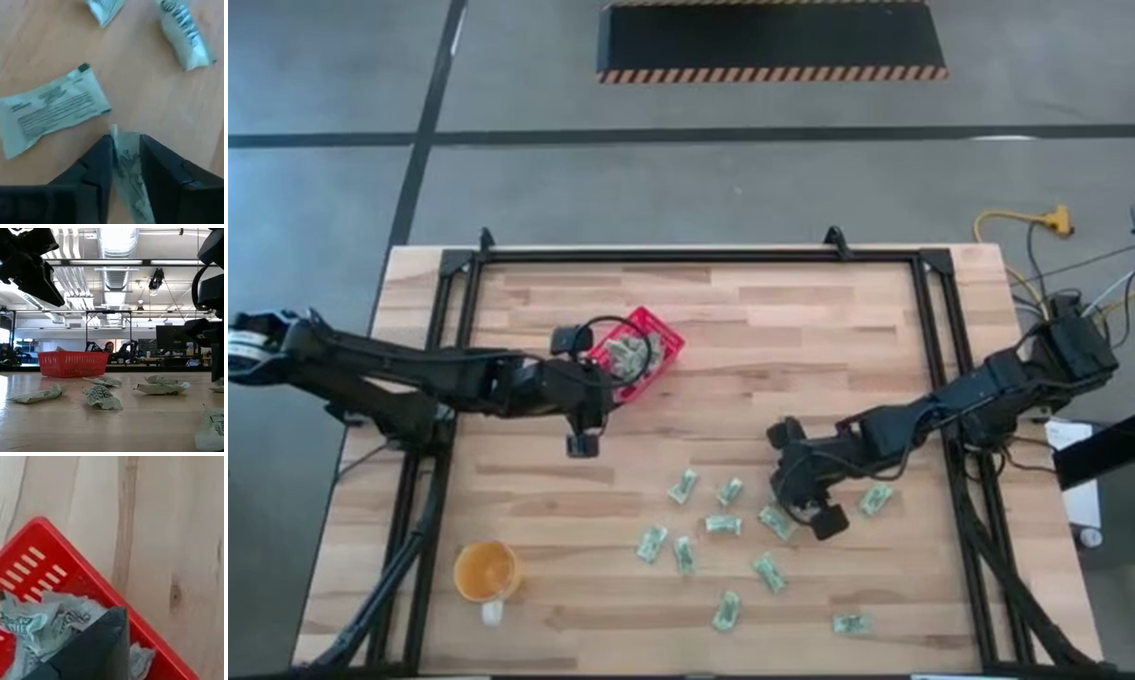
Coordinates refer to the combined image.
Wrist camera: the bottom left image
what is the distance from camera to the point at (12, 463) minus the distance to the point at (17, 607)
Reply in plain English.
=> The camera's distance to the point at (12, 463) is greater than its distance to the point at (17, 607) by 10.7cm.
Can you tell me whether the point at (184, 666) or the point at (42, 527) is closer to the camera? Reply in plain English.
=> In the depth comparison of the point at (184, 666) and the point at (42, 527), the closer one is the point at (184, 666).
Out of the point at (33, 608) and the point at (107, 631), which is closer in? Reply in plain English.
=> For the point at (33, 608) versus the point at (107, 631), closer to the camera is the point at (107, 631).
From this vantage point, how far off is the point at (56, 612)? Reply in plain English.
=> From the lens, the point at (56, 612) is about 27.1cm away.
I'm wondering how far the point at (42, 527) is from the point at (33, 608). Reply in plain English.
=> In the real scene, the point at (33, 608) and the point at (42, 527) are separated by 5.4cm, point to point.
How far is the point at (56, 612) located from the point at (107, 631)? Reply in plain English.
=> The 3D distance between the point at (56, 612) and the point at (107, 631) comes to 18.3cm.
